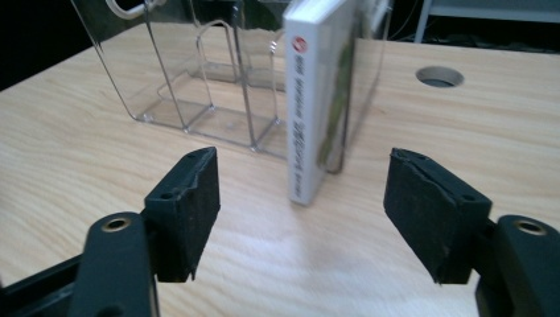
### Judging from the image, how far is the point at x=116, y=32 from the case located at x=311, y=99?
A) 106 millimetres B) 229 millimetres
B

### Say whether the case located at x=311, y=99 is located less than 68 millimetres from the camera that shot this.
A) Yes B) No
B

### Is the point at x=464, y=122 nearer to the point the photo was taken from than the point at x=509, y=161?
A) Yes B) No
B

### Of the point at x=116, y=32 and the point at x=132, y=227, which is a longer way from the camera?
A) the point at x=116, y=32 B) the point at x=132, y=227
A

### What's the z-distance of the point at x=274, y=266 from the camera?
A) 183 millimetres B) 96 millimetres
A

